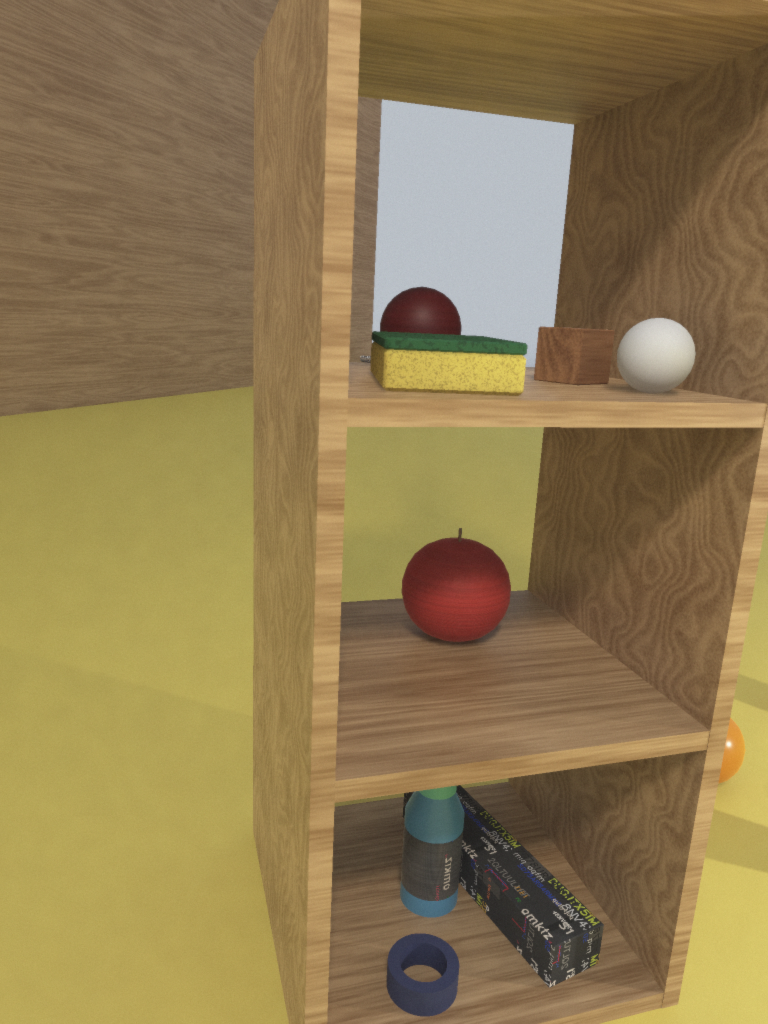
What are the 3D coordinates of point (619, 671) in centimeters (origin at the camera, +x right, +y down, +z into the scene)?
(16.8, 11.4, 53.8)

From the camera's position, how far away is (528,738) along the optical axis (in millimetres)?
447

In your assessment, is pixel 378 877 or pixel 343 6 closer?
pixel 343 6

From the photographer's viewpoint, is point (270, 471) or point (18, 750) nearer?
point (270, 471)

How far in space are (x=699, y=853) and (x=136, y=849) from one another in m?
0.451

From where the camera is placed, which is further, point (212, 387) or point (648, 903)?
point (212, 387)

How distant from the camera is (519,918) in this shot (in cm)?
53.9

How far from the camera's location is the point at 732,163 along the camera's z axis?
1.420ft

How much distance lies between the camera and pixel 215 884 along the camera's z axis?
0.612 m

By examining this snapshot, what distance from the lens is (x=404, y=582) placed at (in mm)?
566

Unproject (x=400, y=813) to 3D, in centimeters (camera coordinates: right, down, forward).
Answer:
(1.5, 27.6, 68.8)

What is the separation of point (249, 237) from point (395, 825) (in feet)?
13.226

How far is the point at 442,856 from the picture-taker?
1.831ft

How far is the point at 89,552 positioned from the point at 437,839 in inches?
40.94

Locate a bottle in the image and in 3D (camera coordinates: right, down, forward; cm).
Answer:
(432, 851), at (3.6, 25.1, 55.6)

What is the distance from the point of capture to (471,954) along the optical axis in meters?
0.540

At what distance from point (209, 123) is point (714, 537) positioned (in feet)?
13.057

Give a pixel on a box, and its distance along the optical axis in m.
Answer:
[524, 898], 0.547 m

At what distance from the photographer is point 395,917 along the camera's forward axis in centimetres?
57.0
